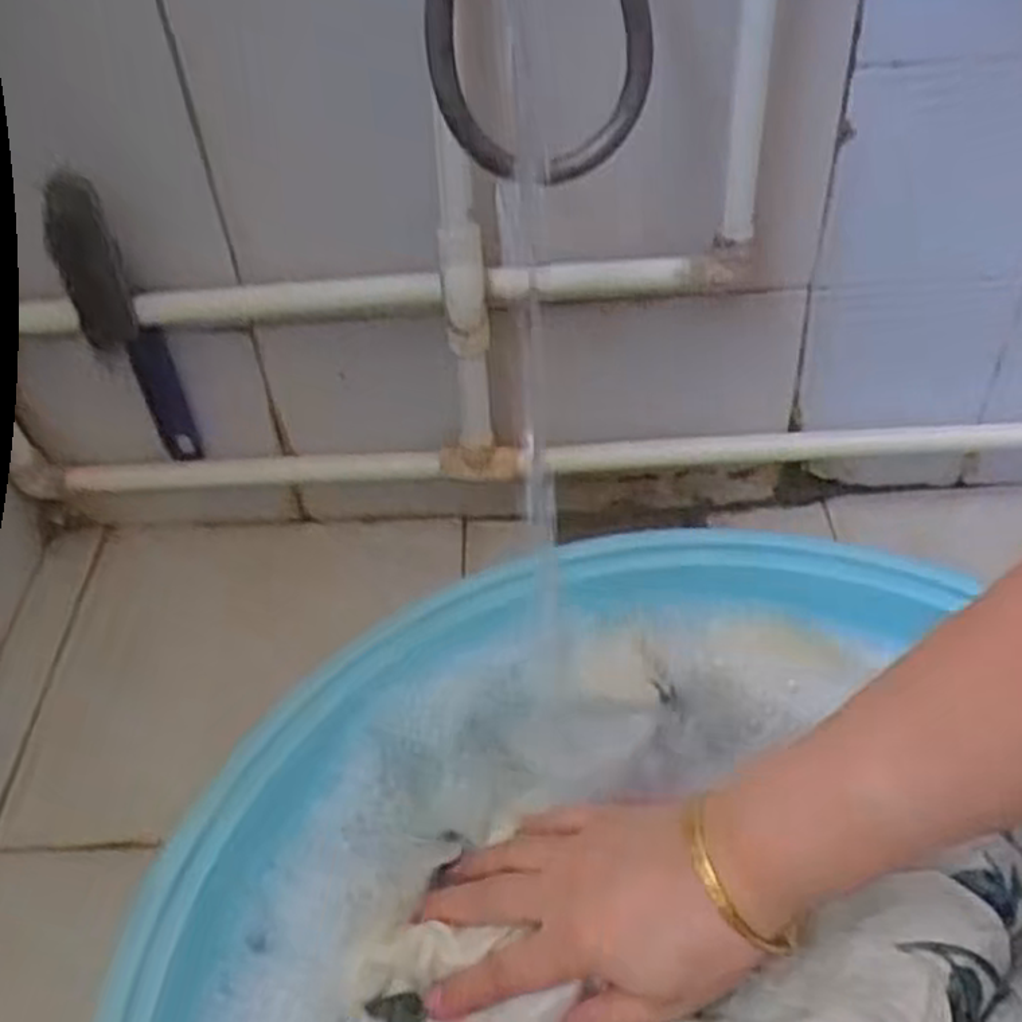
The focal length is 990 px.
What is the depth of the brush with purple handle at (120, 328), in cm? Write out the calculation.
Endpoints: (49, 176), (184, 461)
True span ≈ 21.4 cm
Span in the image = √((184 - 49)² + (461 - 176)²) = 315 px
Depth = focal length · true span / span in the image = 990 · 21.4 / 315 = 67.3 cm
